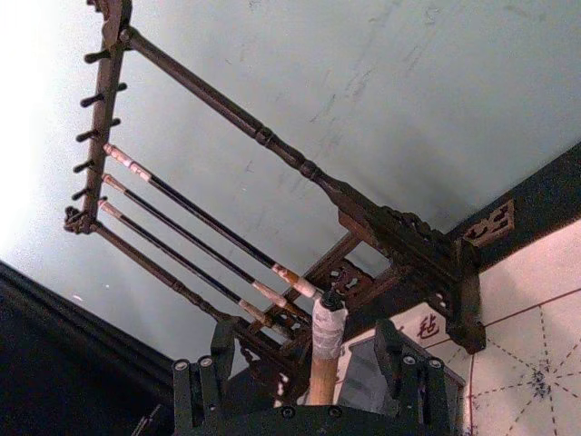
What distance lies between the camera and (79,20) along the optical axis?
39.6 centimetres

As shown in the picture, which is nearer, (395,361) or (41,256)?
(395,361)

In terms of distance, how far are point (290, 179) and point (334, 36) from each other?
6.56 inches

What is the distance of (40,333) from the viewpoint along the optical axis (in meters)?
0.908

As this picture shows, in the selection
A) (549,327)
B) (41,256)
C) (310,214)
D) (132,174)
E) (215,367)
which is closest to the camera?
(215,367)

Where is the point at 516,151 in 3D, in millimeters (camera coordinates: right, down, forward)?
(198, -58, 308)

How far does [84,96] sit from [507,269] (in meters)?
0.515

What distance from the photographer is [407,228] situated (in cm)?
28.0

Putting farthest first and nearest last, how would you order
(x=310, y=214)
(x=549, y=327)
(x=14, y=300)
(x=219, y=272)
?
1. (x=14, y=300)
2. (x=219, y=272)
3. (x=310, y=214)
4. (x=549, y=327)

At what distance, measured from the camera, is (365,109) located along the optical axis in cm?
33.6

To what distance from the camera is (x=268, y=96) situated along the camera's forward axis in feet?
1.198

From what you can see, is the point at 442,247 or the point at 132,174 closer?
the point at 442,247

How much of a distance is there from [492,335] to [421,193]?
0.556 ft

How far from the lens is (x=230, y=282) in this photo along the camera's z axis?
0.610m

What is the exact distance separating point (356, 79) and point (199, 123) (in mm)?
195

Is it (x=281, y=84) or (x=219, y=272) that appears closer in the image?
(x=281, y=84)

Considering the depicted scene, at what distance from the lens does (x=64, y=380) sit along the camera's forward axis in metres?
0.876

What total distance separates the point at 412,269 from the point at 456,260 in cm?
5.3

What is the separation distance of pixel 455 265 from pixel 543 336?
0.083 m

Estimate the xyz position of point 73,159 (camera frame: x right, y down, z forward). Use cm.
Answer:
(-34.1, -9.4, 56.2)

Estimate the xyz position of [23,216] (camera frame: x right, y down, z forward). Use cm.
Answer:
(-56.2, -0.4, 75.0)

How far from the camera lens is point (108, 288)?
2.700ft

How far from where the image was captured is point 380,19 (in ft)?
0.933
